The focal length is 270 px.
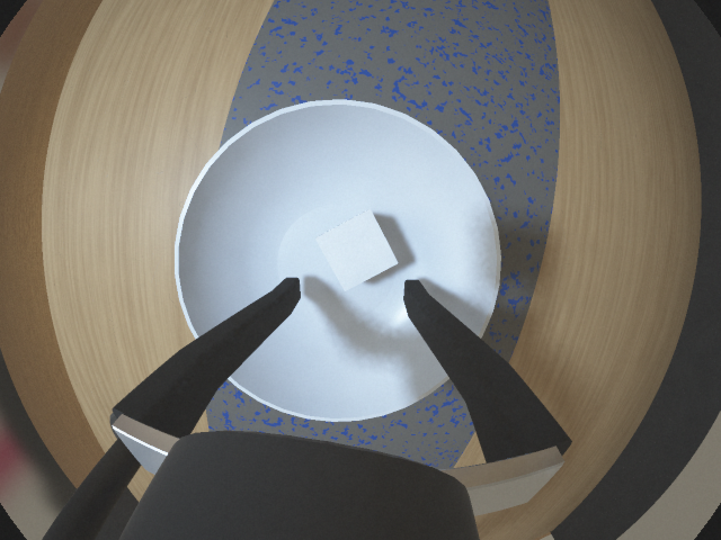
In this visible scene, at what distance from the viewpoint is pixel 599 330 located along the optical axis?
0.687ft

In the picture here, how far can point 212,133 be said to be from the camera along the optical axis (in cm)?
15.6

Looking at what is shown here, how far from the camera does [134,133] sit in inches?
5.83

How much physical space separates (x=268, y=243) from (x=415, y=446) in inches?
8.89

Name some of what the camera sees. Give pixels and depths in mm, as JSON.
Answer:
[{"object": "bowl", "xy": [276, 228], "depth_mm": 168}, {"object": "cube", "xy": [356, 250], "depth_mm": 141}]

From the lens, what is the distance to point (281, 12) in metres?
0.137

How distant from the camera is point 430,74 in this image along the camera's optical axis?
155mm

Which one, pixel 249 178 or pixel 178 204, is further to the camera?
pixel 178 204

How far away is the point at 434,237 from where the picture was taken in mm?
165

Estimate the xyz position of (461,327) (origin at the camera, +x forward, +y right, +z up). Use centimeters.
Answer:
(10.0, 4.0, -2.3)

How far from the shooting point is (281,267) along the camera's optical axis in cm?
17.3

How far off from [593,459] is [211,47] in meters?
0.803

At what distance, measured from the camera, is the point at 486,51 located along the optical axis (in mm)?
151

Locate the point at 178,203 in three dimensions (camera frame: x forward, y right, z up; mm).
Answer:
(164, -137, 50)

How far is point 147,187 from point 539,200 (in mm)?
316

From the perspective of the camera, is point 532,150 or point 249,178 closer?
point 249,178

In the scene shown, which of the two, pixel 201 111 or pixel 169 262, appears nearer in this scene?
pixel 201 111

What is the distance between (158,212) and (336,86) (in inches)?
6.46
